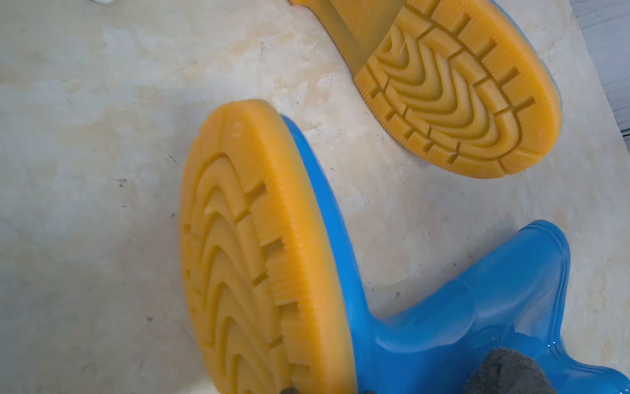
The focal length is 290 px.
Depth comparison of the surface at x=471, y=101 and the surface at x=228, y=273: the farther is the surface at x=471, y=101.
Seen from the camera, the surface at x=580, y=78 lies further off than the surface at x=258, y=305 by about 31.3 centimeters.
The range from the camera to the surface at x=119, y=194 is 13.0 centimeters.
Measured from the camera, the surface at x=422, y=289 sits behind the surface at x=409, y=26 by 3.5 centimeters.
The actual distance between the surface at x=580, y=78 and the surface at x=119, y=194 is close to 51.8 centimeters.
